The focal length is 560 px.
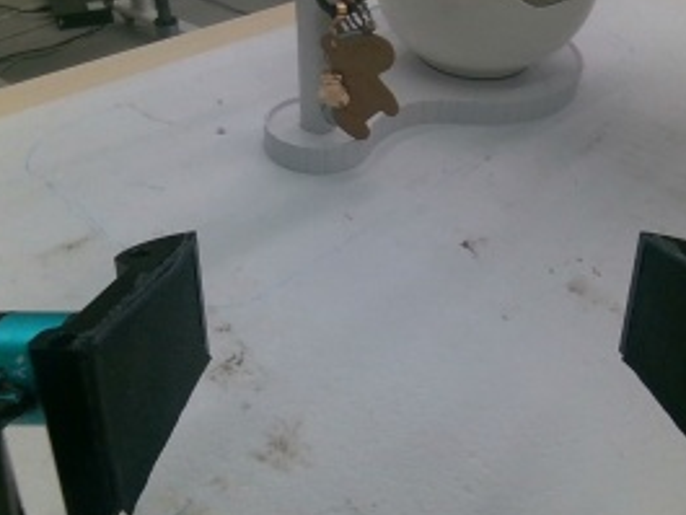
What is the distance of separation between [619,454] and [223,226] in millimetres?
187

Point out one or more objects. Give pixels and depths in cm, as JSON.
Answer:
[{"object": "brown bear keychain", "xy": [358, 81], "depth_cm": 26.5}]

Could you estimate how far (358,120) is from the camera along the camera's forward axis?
0.919 ft

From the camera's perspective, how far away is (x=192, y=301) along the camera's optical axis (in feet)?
0.320

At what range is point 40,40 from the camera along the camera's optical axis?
1.836 metres

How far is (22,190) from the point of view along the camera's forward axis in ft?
0.917

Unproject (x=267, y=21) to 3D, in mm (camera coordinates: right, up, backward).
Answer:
(-58, 183, -439)

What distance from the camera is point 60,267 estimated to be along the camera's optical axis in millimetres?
242

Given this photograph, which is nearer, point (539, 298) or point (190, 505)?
point (190, 505)

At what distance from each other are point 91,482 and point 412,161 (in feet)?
0.849

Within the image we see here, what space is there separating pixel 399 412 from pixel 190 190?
0.156 meters

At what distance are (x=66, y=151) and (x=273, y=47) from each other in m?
0.170

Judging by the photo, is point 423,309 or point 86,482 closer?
point 86,482

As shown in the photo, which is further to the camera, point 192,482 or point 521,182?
point 521,182

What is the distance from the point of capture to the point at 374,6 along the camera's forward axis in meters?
0.429

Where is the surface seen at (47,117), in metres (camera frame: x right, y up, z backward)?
(-0.170, 0.081, -0.329)

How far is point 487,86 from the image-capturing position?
344 mm

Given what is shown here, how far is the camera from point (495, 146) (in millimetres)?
321
